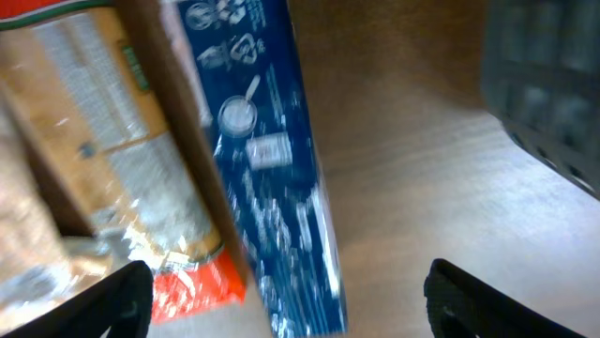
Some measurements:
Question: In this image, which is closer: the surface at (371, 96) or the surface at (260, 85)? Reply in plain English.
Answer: It's the surface at (260, 85).

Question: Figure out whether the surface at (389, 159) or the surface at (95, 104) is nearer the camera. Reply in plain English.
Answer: The surface at (95, 104).

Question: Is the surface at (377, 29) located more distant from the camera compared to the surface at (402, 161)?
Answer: No.

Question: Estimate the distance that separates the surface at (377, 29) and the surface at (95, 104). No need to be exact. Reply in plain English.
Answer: 182 mm or so.

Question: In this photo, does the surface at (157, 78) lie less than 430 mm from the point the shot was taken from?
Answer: Yes.

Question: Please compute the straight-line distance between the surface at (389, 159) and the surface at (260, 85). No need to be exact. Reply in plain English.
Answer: I get 128 mm.

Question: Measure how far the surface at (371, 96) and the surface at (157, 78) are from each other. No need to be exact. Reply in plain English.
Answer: Around 146 mm, point to point.

